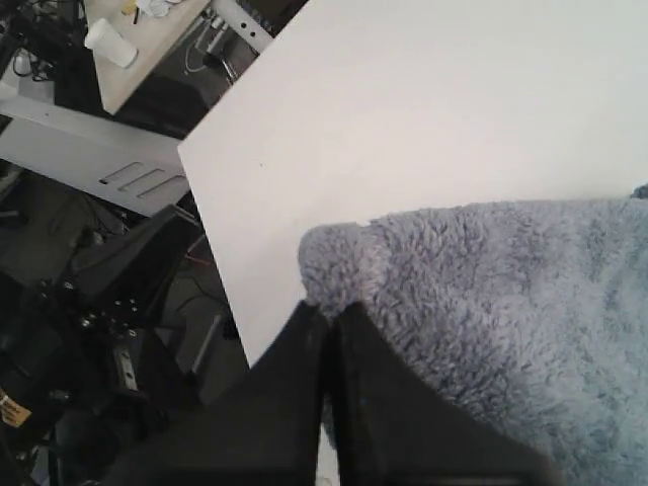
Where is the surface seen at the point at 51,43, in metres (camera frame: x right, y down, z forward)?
(-0.764, -0.506, 1.415)

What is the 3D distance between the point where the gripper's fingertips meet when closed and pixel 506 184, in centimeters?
35.4

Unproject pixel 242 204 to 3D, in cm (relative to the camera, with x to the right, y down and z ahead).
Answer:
(-10.6, -2.5, 65.1)

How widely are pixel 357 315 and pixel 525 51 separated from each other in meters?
0.447

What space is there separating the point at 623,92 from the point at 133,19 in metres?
1.161

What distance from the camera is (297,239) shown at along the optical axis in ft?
1.844

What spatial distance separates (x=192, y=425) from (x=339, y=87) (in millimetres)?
593

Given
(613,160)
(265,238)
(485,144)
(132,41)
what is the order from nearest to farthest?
(613,160) < (485,144) < (265,238) < (132,41)

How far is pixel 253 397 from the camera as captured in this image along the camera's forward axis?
7.4cm

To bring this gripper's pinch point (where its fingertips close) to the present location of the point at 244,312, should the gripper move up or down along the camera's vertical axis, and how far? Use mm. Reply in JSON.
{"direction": "down", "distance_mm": 68}

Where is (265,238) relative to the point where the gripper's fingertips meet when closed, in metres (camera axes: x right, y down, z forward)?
(-0.071, -0.016, 0.477)

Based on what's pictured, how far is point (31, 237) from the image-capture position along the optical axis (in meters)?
3.053

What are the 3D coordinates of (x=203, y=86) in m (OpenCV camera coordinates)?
(-0.586, -0.666, 2.439)

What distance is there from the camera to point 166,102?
6.359 ft

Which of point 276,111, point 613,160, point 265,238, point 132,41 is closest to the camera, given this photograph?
point 613,160

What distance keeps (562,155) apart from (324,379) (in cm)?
37.3

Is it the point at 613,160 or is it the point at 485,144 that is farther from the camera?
the point at 485,144

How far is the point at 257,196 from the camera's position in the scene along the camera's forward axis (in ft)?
2.096

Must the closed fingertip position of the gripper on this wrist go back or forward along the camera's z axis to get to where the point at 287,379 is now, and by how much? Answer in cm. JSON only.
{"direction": "back", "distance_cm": 4.0}

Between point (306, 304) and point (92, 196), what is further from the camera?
point (92, 196)

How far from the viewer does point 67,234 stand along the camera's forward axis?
2.759 metres

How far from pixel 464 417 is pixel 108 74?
1.298m

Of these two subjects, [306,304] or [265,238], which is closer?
[306,304]

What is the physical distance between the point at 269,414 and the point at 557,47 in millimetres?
479

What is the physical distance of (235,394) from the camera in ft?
0.245

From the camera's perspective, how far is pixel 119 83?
3.725ft

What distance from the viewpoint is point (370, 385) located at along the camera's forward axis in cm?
7.8
